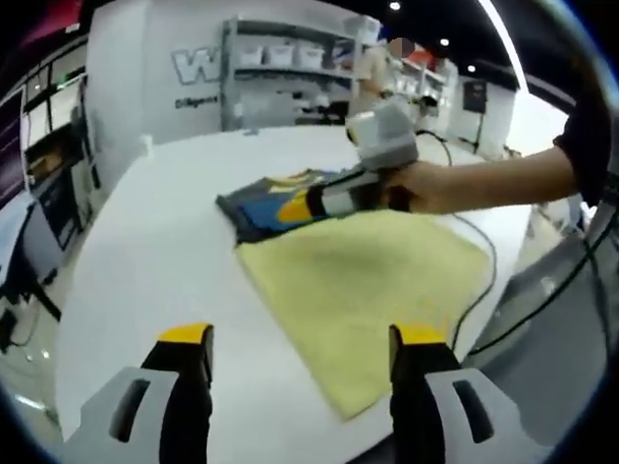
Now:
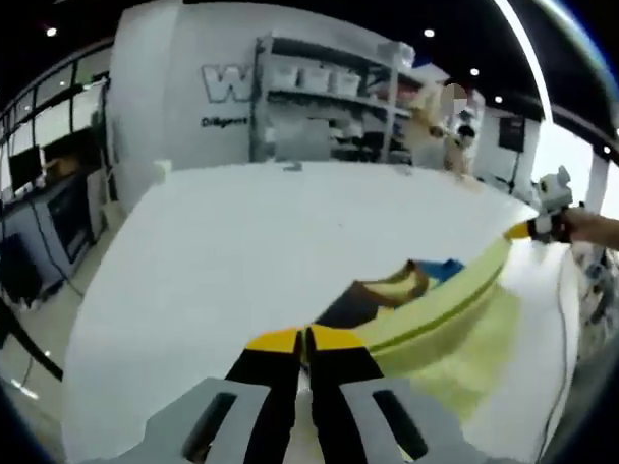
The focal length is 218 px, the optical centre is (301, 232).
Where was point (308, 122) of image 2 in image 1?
[276, 96]
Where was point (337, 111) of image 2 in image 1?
[304, 83]
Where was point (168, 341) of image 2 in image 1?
[151, 226]
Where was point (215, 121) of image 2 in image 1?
[187, 102]
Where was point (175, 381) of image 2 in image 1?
[153, 242]
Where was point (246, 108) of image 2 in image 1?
[216, 87]
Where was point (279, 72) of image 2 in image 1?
[245, 52]
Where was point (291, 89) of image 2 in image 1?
[257, 66]
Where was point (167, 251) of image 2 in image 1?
[153, 189]
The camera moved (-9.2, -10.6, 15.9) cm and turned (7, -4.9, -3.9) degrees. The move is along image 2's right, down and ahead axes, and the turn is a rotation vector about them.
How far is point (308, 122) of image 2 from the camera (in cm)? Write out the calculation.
Same point in image 1: (276, 96)
Lens distortion: too large to triangulate
Depth ≈ 168.9 cm
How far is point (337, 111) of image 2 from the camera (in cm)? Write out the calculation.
Same point in image 1: (304, 83)
Lens distortion: too large to triangulate
Depth ≈ 257.0 cm
